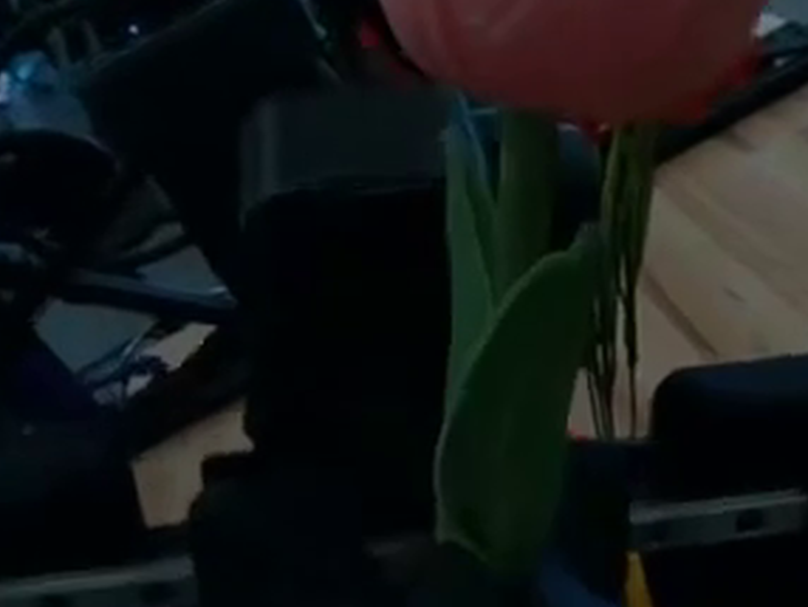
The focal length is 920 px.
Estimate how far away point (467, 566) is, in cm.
9.8
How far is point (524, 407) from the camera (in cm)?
9.5
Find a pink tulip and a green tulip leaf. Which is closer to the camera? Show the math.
Pink tulip: pixel (580, 15), depth ~ 7.1 cm
Green tulip leaf: pixel (504, 441), depth ~ 9.6 cm
Depths: 7.1 < 9.6
Closer: pink tulip
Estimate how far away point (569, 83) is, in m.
0.075
